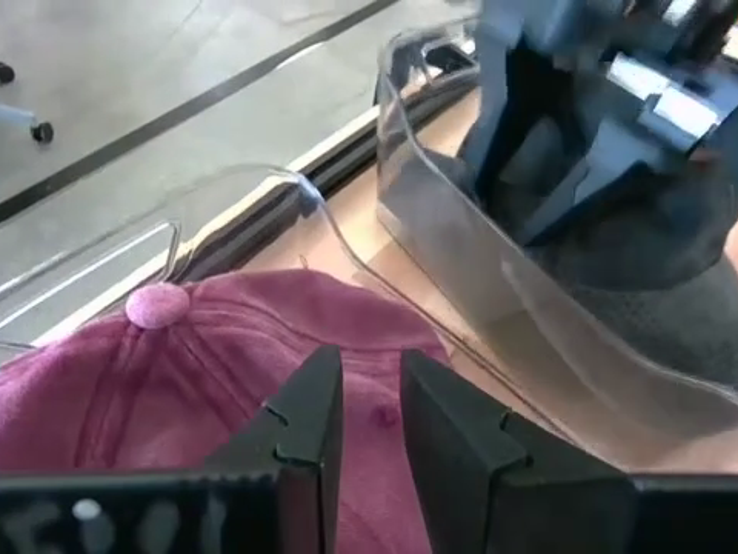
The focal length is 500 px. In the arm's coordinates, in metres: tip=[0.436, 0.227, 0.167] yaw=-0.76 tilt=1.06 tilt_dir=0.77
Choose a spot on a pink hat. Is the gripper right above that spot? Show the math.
Pink hat: pixel (189, 370)
Going straight down, the gripper lands at: (353, 456)
Offset right in the picture: about -0.048 m
Offset up in the picture: about 0.015 m
Picture right, in the arm's axes = (cos(yaw), sin(yaw)) = (cos(-0.76), sin(-0.76)) = (0.725, -0.689)
Picture up, in the arm's axes = (-sin(yaw), cos(yaw)) = (0.689, 0.725)
Move = offset right * picture right + offset up * picture up = -0.048 * (0.725, -0.689) + 0.015 * (0.689, 0.725) = (-0.024, 0.044) m
Goal = tip + move = (0.436, 0.227) + (-0.024, 0.044) = (0.412, 0.271) m
Distance to move = sqrt((-0.024)^2 + 0.044^2) = 0.050 m
Lined up (within 0.02 m)? 0.050 >= 0.02, so no
